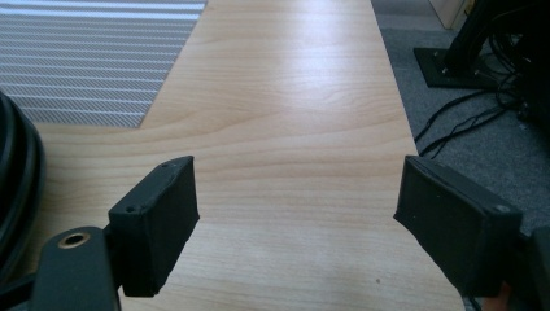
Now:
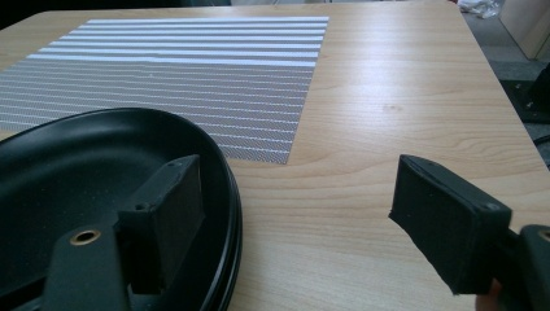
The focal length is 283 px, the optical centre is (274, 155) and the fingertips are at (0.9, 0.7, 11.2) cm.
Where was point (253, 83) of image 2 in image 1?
[119, 38]
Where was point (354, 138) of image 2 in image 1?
[223, 94]
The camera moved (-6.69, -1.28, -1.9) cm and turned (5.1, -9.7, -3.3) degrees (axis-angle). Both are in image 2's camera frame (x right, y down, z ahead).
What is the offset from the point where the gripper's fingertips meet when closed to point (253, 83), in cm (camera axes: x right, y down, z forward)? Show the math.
Same point in image 1: (119, 38)
Lens distortion: small
With the camera's turn undone = (119, 38) rotated by (-5.1, 9.7, 3.3) degrees = (186, 67)
Parallax in x = 186 − 253 = -67 px
Pixels from centre = 186 − 274 = -88 px
Depth = (focal length × move right − pixels from centre × move ahead) / parallax = (283 × (-6.69) − (-88) × (-1.9)) / (-67) = (-1893.27 − 167.2) / (-67) = -2060.47 / (-67) = 30.8 cm
Right of the camera = (x − centre x) × depth / focal length = (253 − 274) × 30.8 / 283 = -2.3 cm
Down from the camera = (y − centre y) × depth / focal length = (83 − 155) × 30.8 / 283 = -7.8 cm
Offset = (right, down, depth) − fingertips = (-2.3, -7.8, 30.8) − (0.9, 0.7, 11.2) = (-3.2, -8.5, 19.6) cm
Between the fingers? no
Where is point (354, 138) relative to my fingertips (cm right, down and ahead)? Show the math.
Same point in image 1: (223, 94)
Lens distortion: small
With the camera's turn undone = (223, 94) rotated by (-5.1, 9.7, 3.3) degrees = (275, 119)
Parallax in x = 275 − 354 = -79 px
Pixels from centre = 275 − 274 = 1 px
Depth = (focal length × move right − pixels from centre × move ahead) / parallax = (283 × (-6.69) − 1 × (-1.9)) / (-79) = (-1893.27 − (-1.9)) / (-79) = -1891.37 / (-79) = 23.9 cm
Right of the camera = (x − centre x) × depth / focal length = (354 − 274) × 23.9 / 283 = 6.8 cm
Down from the camera = (y − centre y) × depth / focal length = (138 − 155) × 23.9 / 283 = -1.4 cm
Offset = (right, down, depth) − fingertips = (6.8, -1.4, 23.9) − (0.9, 0.7, 11.2) = (5.9, -2.1, 12.7) cm
Between the fingers? no
